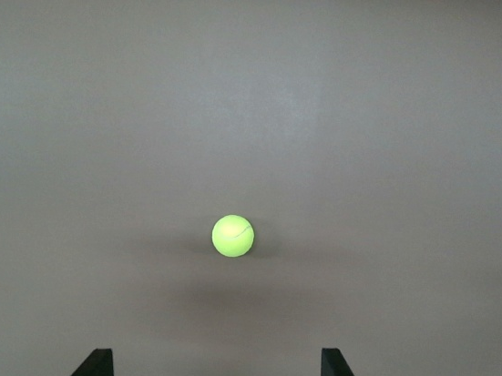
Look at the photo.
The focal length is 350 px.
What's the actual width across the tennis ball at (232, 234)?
I'd say 6 cm.
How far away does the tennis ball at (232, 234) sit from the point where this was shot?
Roughly 53 cm from the viewpoint.
